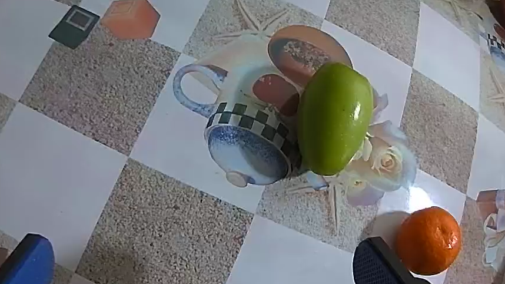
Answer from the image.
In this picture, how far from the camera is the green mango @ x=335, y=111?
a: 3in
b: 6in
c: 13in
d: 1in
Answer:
b: 6in
